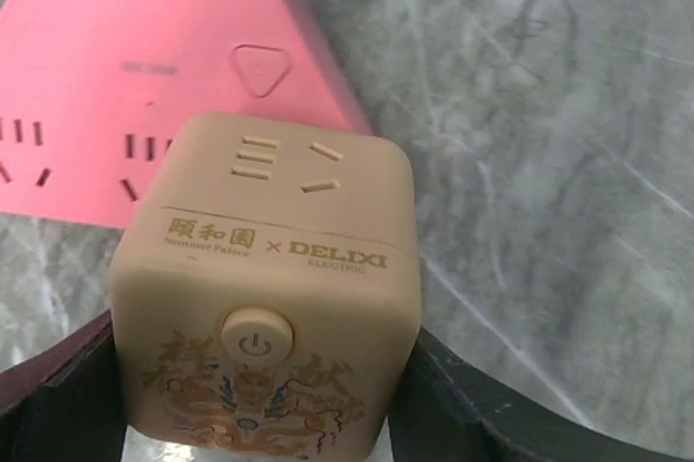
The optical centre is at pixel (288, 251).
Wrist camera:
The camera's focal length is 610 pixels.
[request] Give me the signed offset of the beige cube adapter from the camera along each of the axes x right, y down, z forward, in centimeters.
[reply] [-0.3, 0.3, 10.3]
